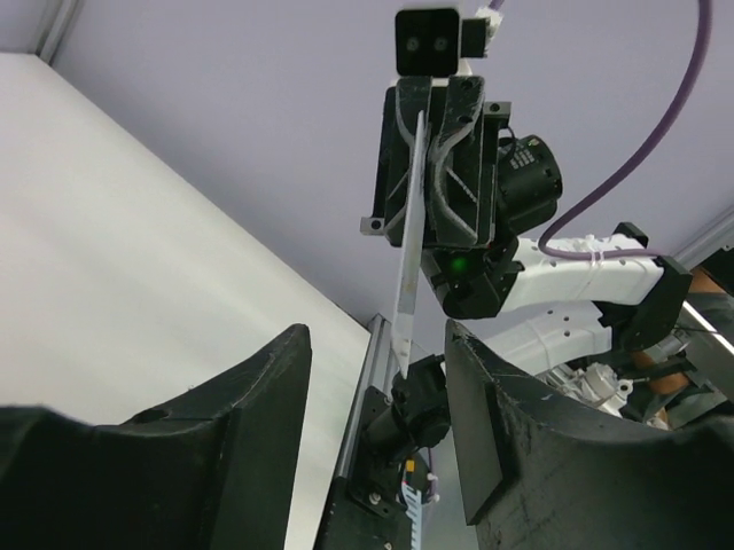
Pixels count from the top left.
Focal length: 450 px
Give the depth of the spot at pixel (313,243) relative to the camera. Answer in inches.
32.7
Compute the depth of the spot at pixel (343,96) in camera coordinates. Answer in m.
0.717
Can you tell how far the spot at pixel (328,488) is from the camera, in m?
0.503
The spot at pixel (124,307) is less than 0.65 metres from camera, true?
yes
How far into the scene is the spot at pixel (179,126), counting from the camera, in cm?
76.4
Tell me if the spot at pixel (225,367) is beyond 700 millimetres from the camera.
no
